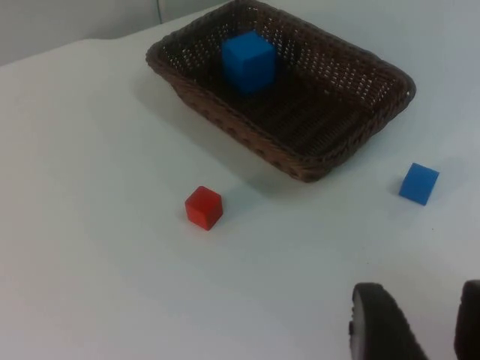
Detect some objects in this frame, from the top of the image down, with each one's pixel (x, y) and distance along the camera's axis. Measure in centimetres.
- blue cube: [248, 60]; 55.8 cm
- brown wicker basket: [329, 94]; 59.6 cm
- blue cube: [419, 182]; 48.5 cm
- red cube: [204, 207]; 46.3 cm

